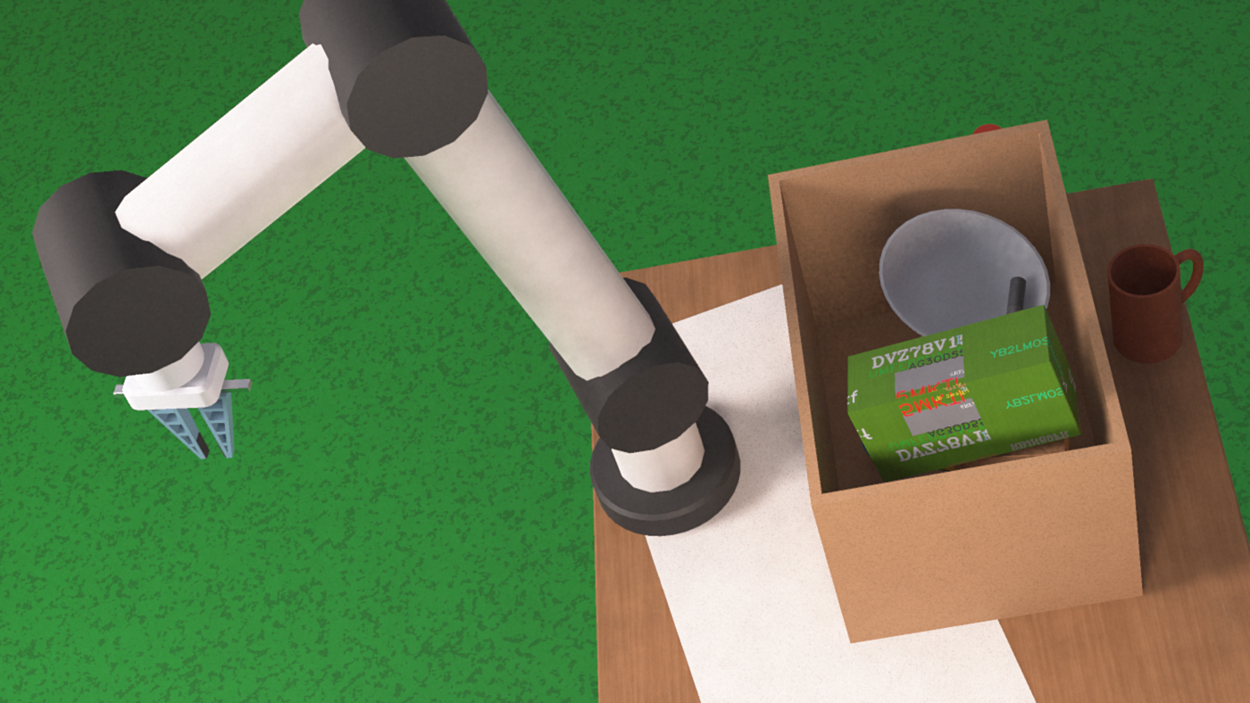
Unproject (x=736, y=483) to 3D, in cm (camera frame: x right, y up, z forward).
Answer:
(10.6, -12.7, 203.9)

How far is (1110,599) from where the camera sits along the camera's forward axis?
6.152ft

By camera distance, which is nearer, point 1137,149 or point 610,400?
point 610,400

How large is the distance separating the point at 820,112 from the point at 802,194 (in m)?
1.697

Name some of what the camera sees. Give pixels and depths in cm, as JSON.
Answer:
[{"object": "mug", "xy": [1149, 300], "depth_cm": 195.5}, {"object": "bowl", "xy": [958, 269], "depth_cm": 195.8}]

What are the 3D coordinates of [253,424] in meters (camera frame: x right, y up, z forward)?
(-0.613, -0.120, 3.514)

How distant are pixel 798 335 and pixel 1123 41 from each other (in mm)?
1947

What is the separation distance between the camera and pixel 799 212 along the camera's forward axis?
2.015 meters

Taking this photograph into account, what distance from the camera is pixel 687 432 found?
1983 millimetres

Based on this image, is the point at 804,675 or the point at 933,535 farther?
the point at 804,675

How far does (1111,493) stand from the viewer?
1.753 m

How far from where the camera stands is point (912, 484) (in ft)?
5.691

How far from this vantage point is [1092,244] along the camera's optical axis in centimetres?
213.3

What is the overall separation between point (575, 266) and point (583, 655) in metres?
1.412

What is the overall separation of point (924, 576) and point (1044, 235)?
1.333ft

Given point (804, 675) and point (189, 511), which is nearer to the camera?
point (804, 675)

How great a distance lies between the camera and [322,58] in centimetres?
156.7

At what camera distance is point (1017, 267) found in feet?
6.402
